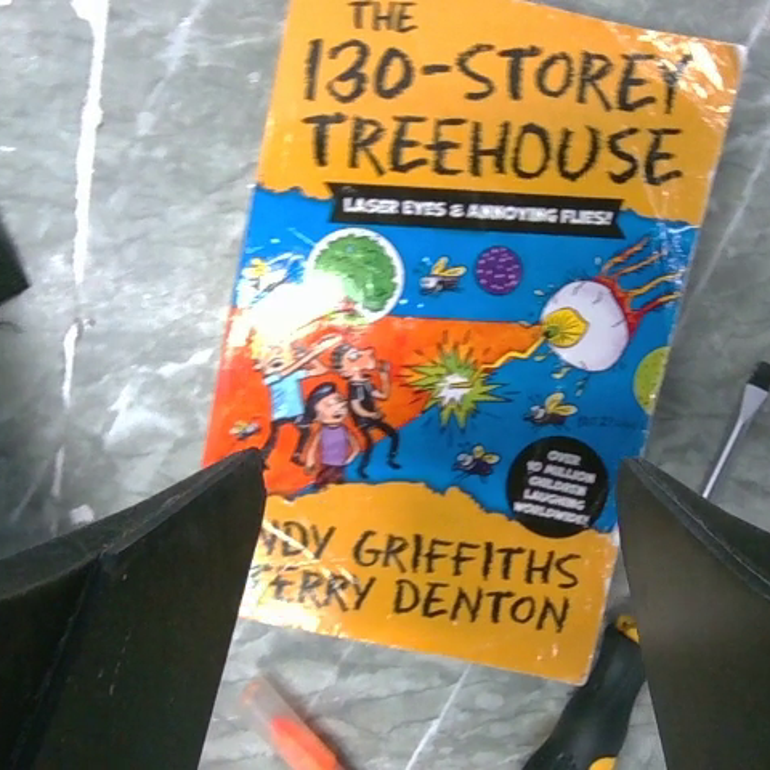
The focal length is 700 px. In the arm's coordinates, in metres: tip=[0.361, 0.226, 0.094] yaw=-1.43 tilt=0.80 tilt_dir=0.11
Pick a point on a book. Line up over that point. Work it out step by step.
Book: pixel (478, 321)
Where the gripper would land: (438, 428)
Error right in the image ≈ 0.012 m
Error up in the image ≈ 0.033 m
Image right, in the arm's axes = (cos(yaw), sin(yaw)) = (cos(-1.43), sin(-1.43)) = (0.140, -0.990)
Image up, in the arm's axes = (-sin(yaw), cos(yaw)) = (0.990, 0.140)
Move = error right * image right + error up * image up = 0.012 * (0.140, -0.990) + 0.033 * (0.990, 0.140) = (0.034, -0.007) m
New position = tip + move = (0.361, 0.226) + (0.034, -0.007) = (0.395, 0.219) m
Distance to move = sqrt(0.034^2 + (-0.007)^2) = 0.035 m
Already lined up (within 0.02 m)? 0.035 >= 0.02, so no
